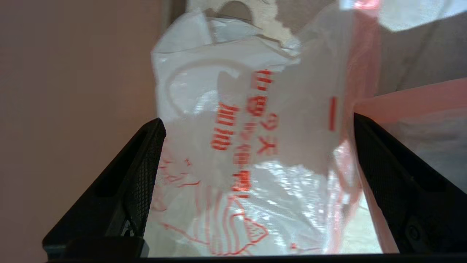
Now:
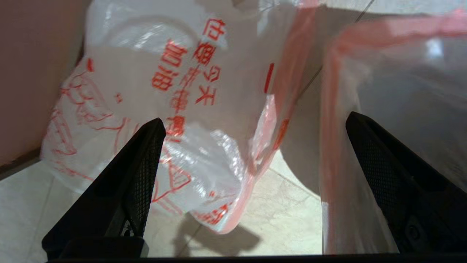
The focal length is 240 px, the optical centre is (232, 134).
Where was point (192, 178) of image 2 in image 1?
[269, 230]
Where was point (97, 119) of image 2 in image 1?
[177, 178]
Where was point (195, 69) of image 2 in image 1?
[251, 123]
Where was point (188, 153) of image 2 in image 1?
[260, 206]
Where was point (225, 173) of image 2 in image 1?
[303, 225]
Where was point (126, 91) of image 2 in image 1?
[193, 156]
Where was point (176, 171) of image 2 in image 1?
[251, 224]
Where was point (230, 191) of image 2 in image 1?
[312, 244]
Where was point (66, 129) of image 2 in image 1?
[157, 189]
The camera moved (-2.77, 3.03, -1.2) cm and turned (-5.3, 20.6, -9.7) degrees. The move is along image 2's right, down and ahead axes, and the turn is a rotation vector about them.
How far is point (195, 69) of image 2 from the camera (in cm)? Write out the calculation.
Match in image 1: (251, 123)
Lens distortion: small
Corrected for the turn = (251, 123) rotated by (5.3, -20.6, 9.7) degrees = (167, 96)
Shift in x = 167 - 195 = -28 px
Pixels from centre = 167 - 232 = -65 px
Depth = (focal length · move right - pixels from centre · move ahead) / shift = (240 · (-2.77) - (-65) · (-1.2)) / (-28) = (-664.8 - 78) / (-28) = -742.8 / (-28) = 26.5 cm
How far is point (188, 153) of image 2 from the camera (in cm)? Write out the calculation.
Match in image 1: (260, 206)
Lens distortion: small
Corrected for the turn = (260, 206) rotated by (5.3, -20.6, 9.7) degrees = (162, 180)
Shift in y = 180 - 153 = 27 px
Pixels from centre = 180 - 134 = 46 px
Depth = (focal length · move down - pixels from centre · move ahead) / shift = (240 · 3.03 - 46 · (-1.2)) / 27 = (727.2 - (-55.2)) / 27 = 782.4 / 27 = 29.0 cm
